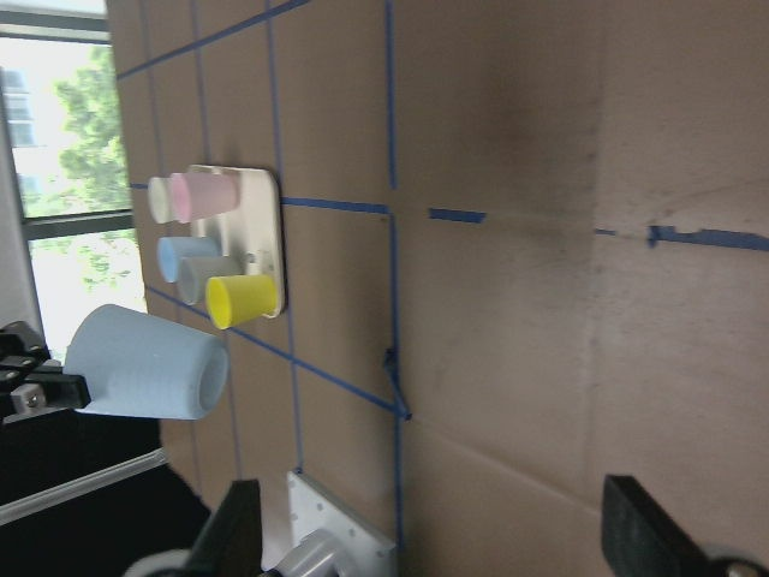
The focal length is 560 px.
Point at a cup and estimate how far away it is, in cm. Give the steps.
Pixel: (238, 299)
Opposite edges: (207, 303), (277, 299)
Span in pixels = √((277 − 207)² + (303 − 299)²) = 70 px
Physical span ≈ 10.0 cm
Distance = focal length × physical span ÷ span in pixels = 560 × 10.0 ÷ 70 = 80.0 cm
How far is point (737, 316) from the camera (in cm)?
36.1
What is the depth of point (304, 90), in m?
0.686
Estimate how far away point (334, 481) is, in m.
0.820
